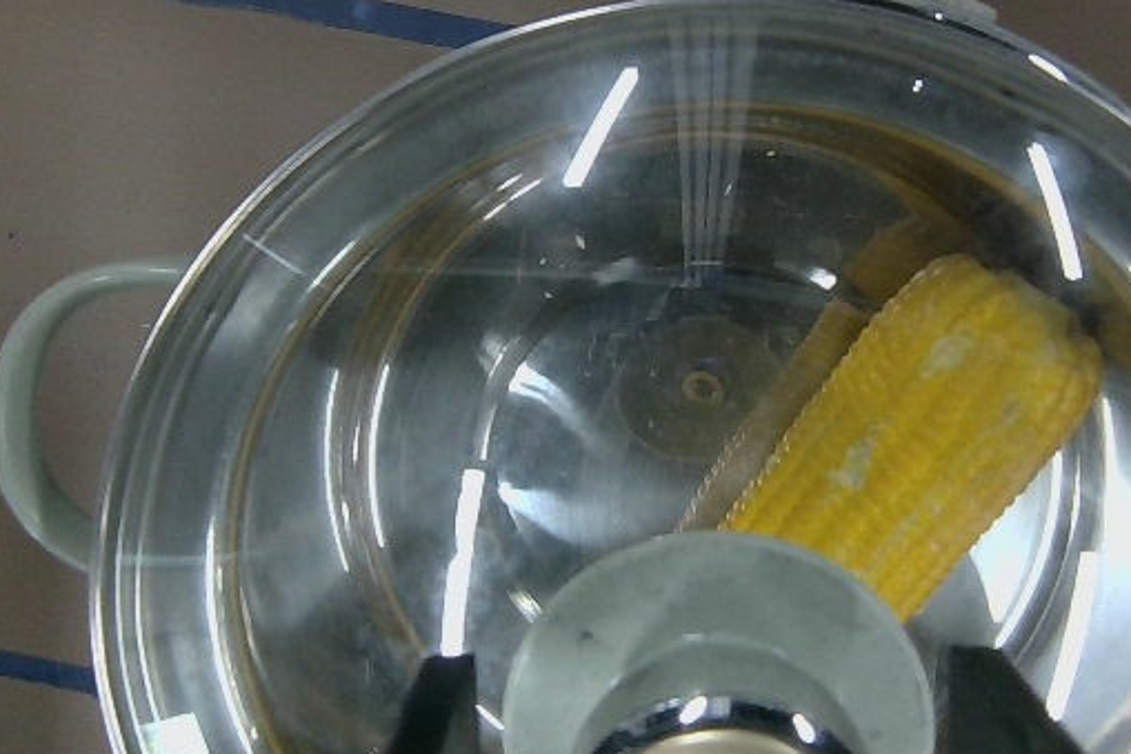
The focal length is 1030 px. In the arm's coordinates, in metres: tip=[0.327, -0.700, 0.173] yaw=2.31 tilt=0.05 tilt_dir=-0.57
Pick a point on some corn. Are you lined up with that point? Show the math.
Corn: at (972, 377)
Spot straight below the gripper: (709, 692)
Error right in the picture: about 0.059 m
Error up in the picture: about 0.035 m
Picture right, in the arm's axes = (cos(yaw), sin(yaw)) = (cos(2.31), sin(2.31)) = (-0.674, 0.739)
Picture up, in the arm's axes = (-sin(yaw), cos(yaw)) = (-0.739, -0.674)
Move = error right * picture right + error up * picture up = 0.059 * (-0.674, 0.739) + 0.035 * (-0.739, -0.674) = (-0.066, 0.020) m
Target = tip + move = (0.327, -0.700) + (-0.066, 0.020) = (0.261, -0.680) m
Distance to move = sqrt((-0.066)^2 + 0.020^2) = 0.069 m
Lined up (within 0.02 m)? 0.069 >= 0.02, so no
